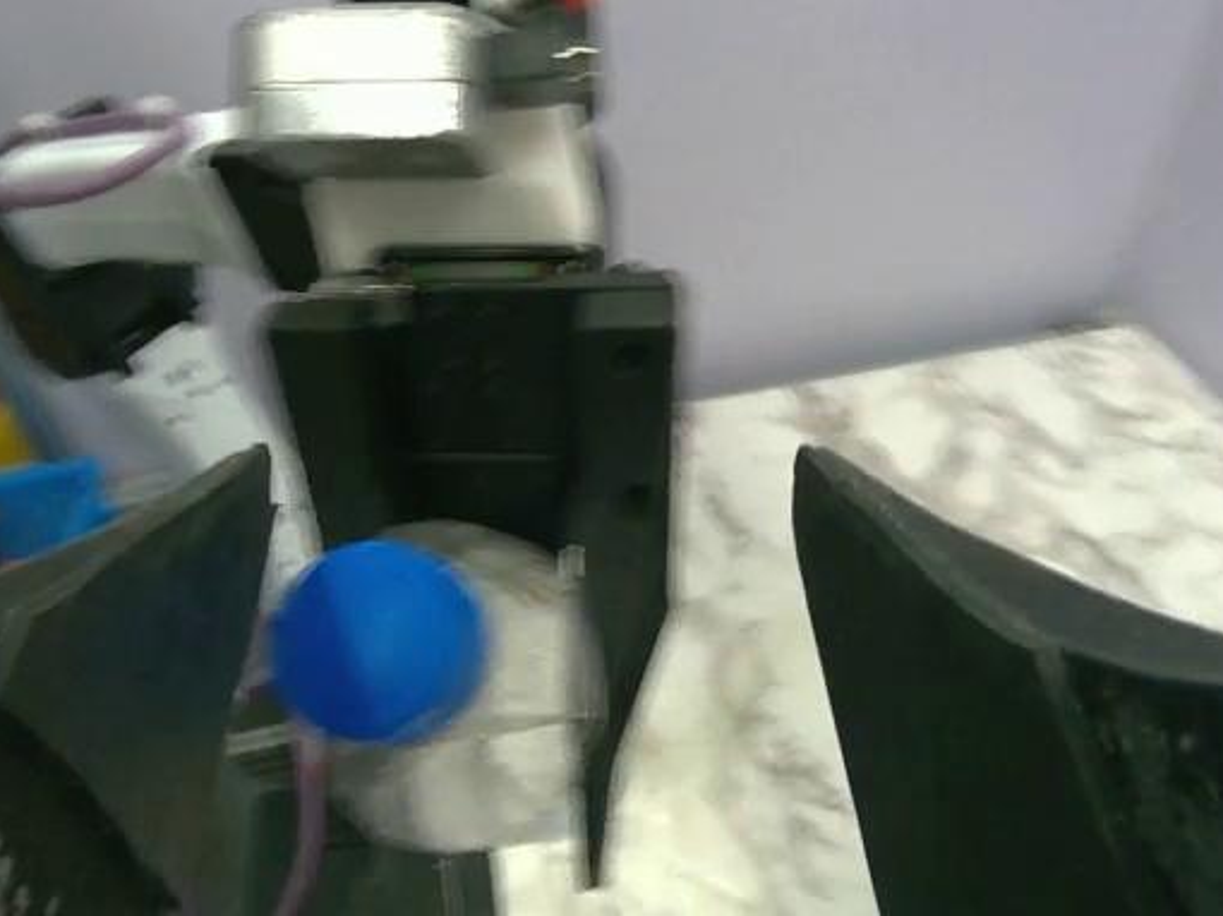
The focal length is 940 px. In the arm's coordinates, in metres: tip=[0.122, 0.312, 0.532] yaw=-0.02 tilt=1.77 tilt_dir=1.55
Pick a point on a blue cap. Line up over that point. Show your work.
Blue cap: pixel (377, 641)
Where the gripper would land: (559, 663)
Offset right in the picture ≈ -0.024 m
Offset up in the picture ≈ -0.024 m, ignoring height (the point only appears above the landing spot because of the viewpoint)
Picture right, in the arm's axes = (cos(yaw), sin(yaw)) = (cos(-0.02), sin(-0.02)) = (1.000, -0.020)
Picture up, in the arm's axes = (-sin(yaw), cos(yaw)) = (0.020, 1.000)
Move = offset right × picture right + offset up × picture up = -0.024 × (1.000, -0.020) + (-0.024) × (0.020, 1.000) = (-0.024, -0.024) m
New position = tip + move = (0.122, 0.312) + (-0.024, -0.024) = (0.098, 0.288) m
Length of the move = √((-0.024)² + (-0.024)²) = 0.034 m
Already lined up (within 0.02 m)? 0.034 ≥ 0.02, so no
